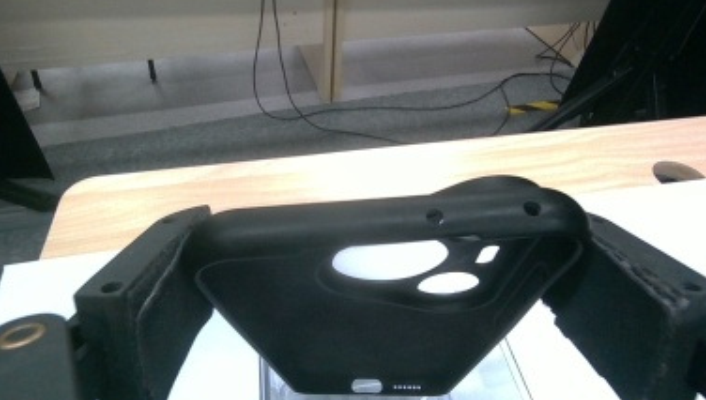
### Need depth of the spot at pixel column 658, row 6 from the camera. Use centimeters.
approx. 119 cm

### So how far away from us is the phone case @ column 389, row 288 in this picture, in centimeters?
approx. 10 cm

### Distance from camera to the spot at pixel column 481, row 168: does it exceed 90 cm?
nope

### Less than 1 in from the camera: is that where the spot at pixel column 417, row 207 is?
nope

